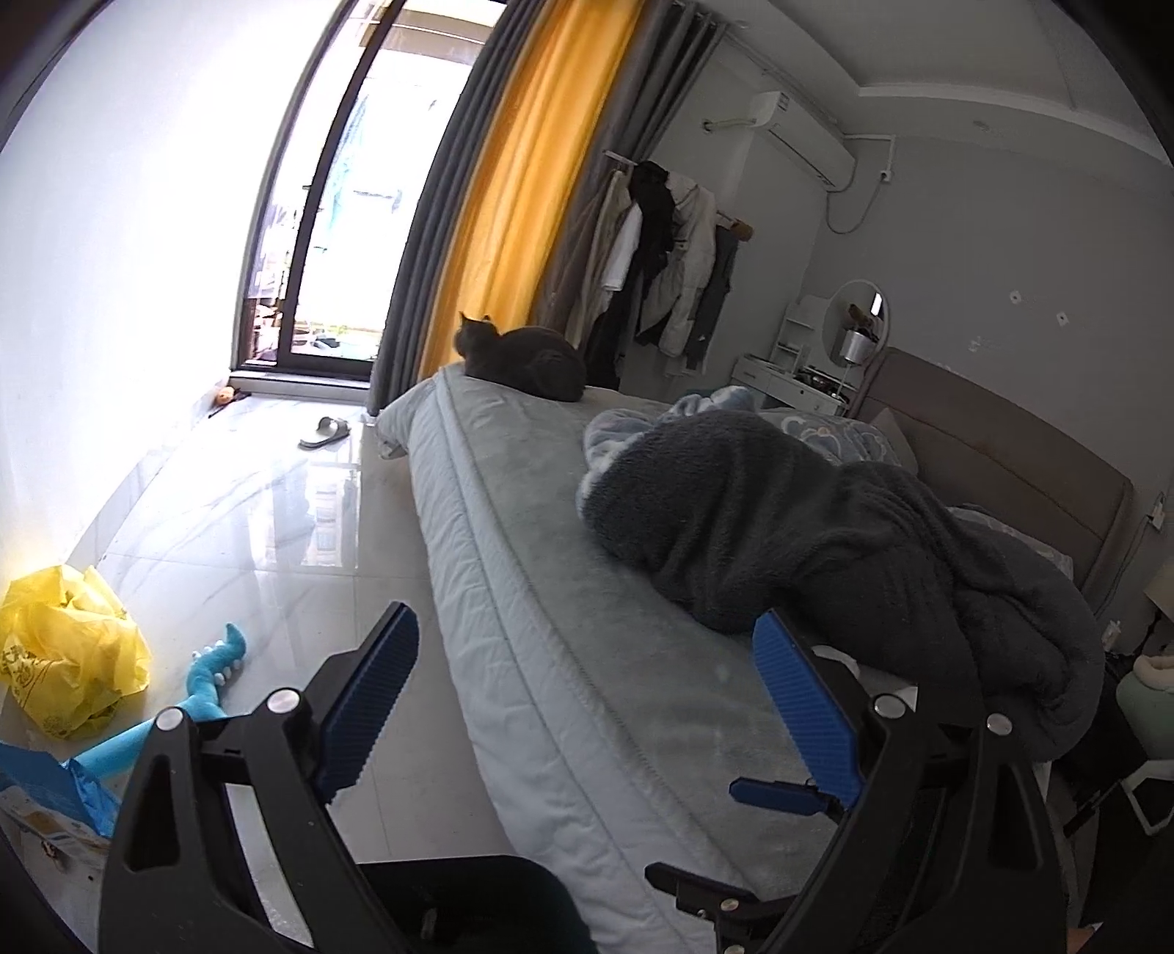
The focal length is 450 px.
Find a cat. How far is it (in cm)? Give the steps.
Position in the image: (532, 359)
Endpoints: (453, 343), (585, 371)
Apparent span = sqrt((585 - 453)^2 + (371 - 343)^2) = 135 px
Real span ≈ 33.6 cm
Distance = focal length * real span / apparent span = 450 * 33.6 / 135 = 112.0 cm
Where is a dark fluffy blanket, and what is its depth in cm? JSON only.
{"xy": [735, 518], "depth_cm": 41.3}
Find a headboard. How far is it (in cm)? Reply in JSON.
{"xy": [952, 442], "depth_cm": 151.2}
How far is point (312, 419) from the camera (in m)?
1.554
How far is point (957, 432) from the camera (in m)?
1.502
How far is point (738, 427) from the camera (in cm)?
46.3
